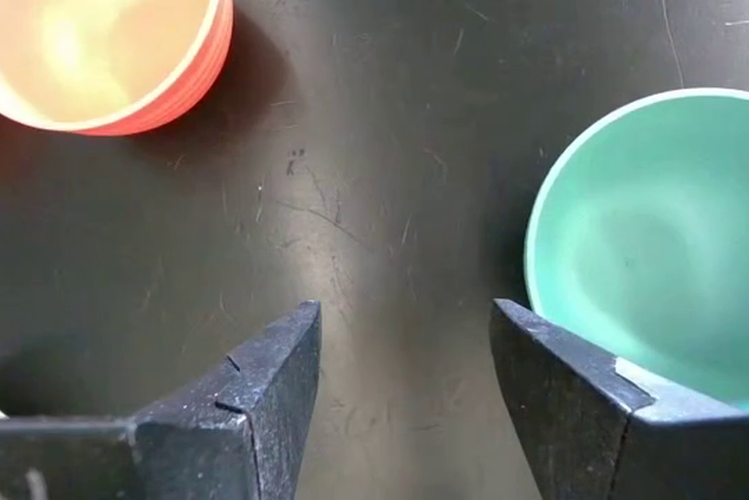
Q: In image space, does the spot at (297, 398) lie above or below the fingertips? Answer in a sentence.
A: In the 2D image, the spot at (297, 398) is below the fingertips.
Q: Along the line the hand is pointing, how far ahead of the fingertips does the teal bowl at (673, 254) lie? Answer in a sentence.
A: The along-axis distance from the fingertips to the teal bowl at (673, 254) works out to 14.0 centimetres.
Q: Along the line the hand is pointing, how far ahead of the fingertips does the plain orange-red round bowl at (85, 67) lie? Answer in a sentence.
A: The along-axis distance from the fingertips to the plain orange-red round bowl at (85, 67) works out to 21.1 centimetres.
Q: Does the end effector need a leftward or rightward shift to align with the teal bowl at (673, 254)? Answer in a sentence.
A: To reach the teal bowl at (673, 254), the hand has to go right.
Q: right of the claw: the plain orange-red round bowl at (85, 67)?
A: No
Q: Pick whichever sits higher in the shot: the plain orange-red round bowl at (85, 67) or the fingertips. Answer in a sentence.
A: The plain orange-red round bowl at (85, 67) is higher in the shot.
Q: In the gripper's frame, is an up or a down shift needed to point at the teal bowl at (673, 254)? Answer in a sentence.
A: In the gripper frame, pointing straight at the teal bowl at (673, 254) requires the gripper to move down.
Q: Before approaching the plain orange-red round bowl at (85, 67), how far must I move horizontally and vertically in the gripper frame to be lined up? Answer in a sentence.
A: The alignment correction needed for the plain orange-red round bowl at (85, 67) in gripper coordinates is 19.5 centimetres left and 6.4 centimetres up.
